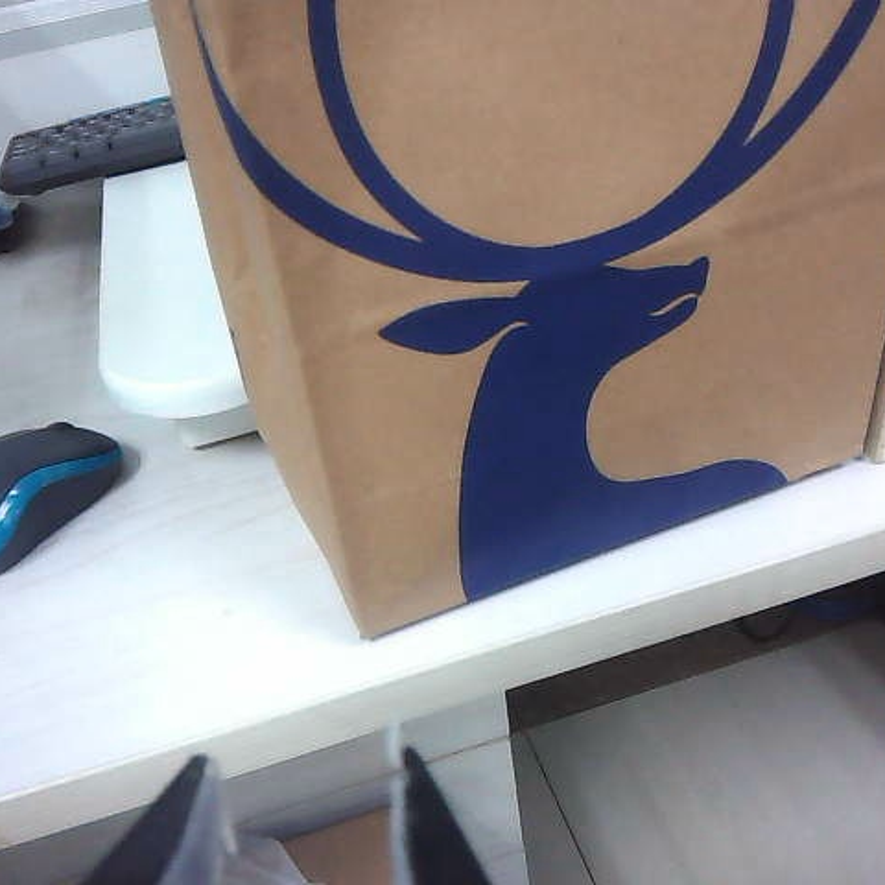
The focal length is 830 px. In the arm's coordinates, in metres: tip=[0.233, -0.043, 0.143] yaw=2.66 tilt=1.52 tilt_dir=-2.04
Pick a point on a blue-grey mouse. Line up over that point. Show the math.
Blue-grey mouse: pixel (13, 496)
Where the gripper would land: below the image
Error right in the image ≈ -0.166 m
Error up in the image ≈ 0.219 m
Image right, in the arm's axes = (cos(yaw), sin(yaw)) = (cos(2.66), sin(2.66)) = (-0.886, 0.463)
Image up, in the arm's axes = (-sin(yaw), cos(yaw)) = (-0.463, -0.886)
Move = error right · image right + error up · image up = -0.166 · (-0.886, 0.463) + 0.219 · (-0.463, -0.886) = (0.046, -0.271) m
Target = tip + move = (0.233, -0.043) + (0.046, -0.271) = (0.279, -0.314) m
Distance to move = √(0.046² + (-0.271)²) = 0.275 m
Already lined up (within 0.02 m)? 0.275 ≥ 0.02, so no
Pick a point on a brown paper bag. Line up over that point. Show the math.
Brown paper bag: pixel (557, 275)
Where the gripper would land: below the image
Error right in the image ≈ 0.052 m
Error up in the image ≈ 0.167 m
Image right, in the arm's axes = (cos(yaw), sin(yaw)) = (cos(2.66), sin(2.66)) = (-0.886, 0.463)
Image up, in the arm's axes = (-sin(yaw), cos(yaw)) = (-0.463, -0.886)
Move = error right · image right + error up · image up = 0.052 · (-0.886, 0.463) + 0.167 · (-0.463, -0.886) = (-0.123, -0.124) m
Target = tip + move = (0.233, -0.043) + (-0.123, -0.124) = (0.110, -0.167) m
Distance to move = √((-0.123)² + (-0.124)²) = 0.175 m
Already lined up (within 0.02 m)? 0.175 ≥ 0.02, so no
